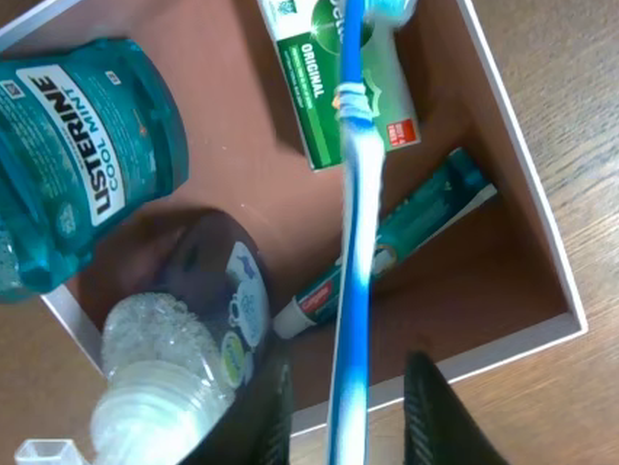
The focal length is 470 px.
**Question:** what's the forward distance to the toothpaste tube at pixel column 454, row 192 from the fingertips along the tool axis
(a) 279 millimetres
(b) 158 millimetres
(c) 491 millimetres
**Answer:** b

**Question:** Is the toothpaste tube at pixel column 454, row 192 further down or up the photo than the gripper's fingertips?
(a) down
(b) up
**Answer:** b

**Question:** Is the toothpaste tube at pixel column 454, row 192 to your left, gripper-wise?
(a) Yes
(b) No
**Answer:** b

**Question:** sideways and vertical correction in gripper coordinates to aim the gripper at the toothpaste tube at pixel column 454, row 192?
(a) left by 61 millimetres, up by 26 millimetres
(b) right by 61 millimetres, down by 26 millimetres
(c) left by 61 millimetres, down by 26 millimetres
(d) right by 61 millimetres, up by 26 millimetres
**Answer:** b

